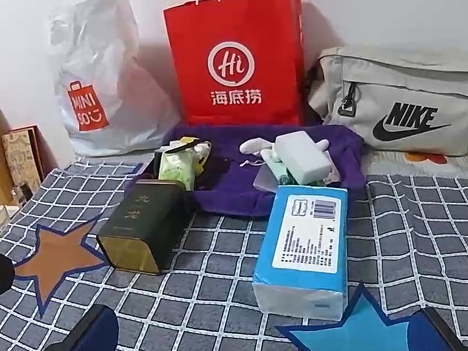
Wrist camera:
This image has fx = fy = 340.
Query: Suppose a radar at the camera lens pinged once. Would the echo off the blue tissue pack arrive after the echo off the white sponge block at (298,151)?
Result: no
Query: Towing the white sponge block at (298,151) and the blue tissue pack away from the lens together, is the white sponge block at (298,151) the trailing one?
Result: no
